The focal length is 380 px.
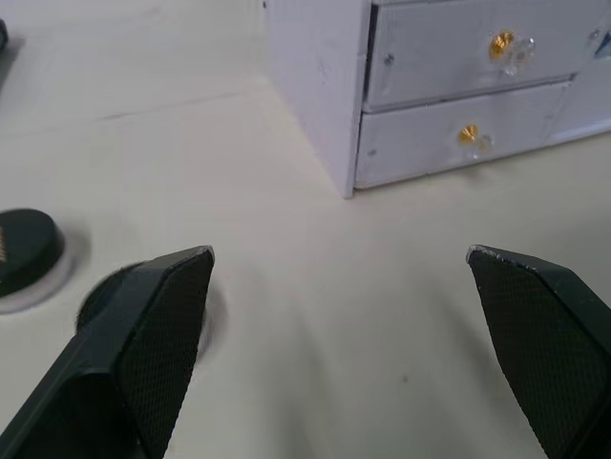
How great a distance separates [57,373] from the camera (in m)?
0.055

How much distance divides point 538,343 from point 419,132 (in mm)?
173

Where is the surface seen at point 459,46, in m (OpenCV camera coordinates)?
(0.077, -0.091, 0.189)

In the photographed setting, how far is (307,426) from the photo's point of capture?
145 mm

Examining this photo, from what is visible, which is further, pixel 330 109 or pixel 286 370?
pixel 330 109

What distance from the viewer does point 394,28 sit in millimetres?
173

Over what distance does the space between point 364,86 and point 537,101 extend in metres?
0.129

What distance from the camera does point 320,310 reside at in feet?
0.602

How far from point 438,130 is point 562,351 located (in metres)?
0.185

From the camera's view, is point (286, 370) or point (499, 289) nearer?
point (499, 289)

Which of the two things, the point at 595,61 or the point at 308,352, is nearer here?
the point at 308,352

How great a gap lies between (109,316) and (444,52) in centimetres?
19.3

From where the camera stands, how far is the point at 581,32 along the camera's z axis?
0.691 ft

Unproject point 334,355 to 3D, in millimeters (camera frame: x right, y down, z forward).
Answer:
(12, 57, 165)

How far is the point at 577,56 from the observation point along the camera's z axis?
22.3 centimetres

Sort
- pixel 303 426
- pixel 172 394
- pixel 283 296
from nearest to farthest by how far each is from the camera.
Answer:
1. pixel 172 394
2. pixel 303 426
3. pixel 283 296

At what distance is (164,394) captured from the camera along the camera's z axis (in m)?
0.068

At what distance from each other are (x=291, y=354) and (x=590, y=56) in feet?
0.822

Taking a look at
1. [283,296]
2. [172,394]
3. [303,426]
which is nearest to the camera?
[172,394]

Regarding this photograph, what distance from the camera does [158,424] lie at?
66 millimetres

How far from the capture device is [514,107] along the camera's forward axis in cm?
23.5

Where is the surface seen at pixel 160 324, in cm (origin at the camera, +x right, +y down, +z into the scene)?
(-2.7, 1.8, 6.7)
